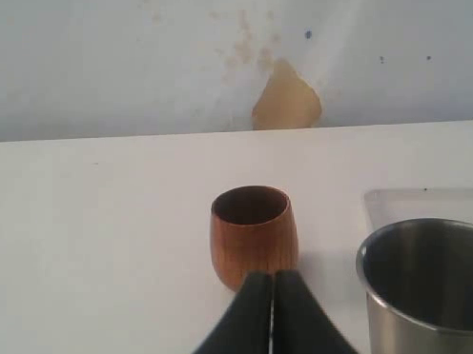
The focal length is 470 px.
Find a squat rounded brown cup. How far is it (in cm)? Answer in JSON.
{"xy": [252, 236], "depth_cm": 35.4}
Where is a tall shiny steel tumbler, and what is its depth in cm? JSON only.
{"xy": [452, 298], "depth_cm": 32.3}
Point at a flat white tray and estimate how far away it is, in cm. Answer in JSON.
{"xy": [409, 207], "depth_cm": 51.1}
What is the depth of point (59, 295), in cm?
41.8
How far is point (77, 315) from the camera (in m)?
0.397
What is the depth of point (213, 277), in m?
0.429
